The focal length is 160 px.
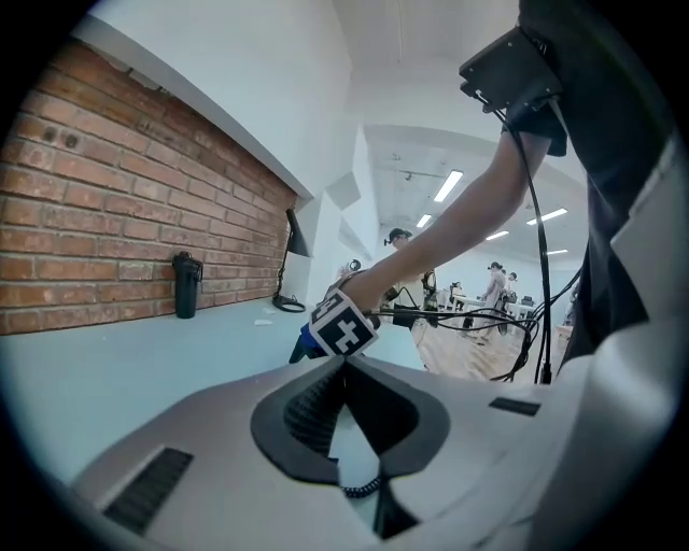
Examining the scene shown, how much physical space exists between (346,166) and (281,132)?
0.471 meters

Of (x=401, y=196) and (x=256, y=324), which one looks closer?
(x=256, y=324)

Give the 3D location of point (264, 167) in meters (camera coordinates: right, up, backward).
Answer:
(-0.385, 0.518, -0.661)

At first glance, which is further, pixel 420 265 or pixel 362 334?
pixel 420 265

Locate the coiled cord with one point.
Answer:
(364,489)

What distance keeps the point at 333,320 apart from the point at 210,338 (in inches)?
15.96

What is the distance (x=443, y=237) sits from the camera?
0.733 feet

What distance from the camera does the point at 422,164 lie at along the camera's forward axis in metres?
2.453

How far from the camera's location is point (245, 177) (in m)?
0.584

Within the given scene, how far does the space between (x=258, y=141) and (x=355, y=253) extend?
9.000 ft

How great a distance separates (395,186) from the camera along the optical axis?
3355 mm

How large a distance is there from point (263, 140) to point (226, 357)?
722 millimetres

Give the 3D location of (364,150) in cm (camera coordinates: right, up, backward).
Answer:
(16.3, 99.1, -111.2)

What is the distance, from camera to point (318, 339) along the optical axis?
182 mm

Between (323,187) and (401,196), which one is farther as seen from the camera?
(401,196)

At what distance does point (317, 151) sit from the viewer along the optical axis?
2.755ft

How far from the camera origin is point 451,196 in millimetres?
3226

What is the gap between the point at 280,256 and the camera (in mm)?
955
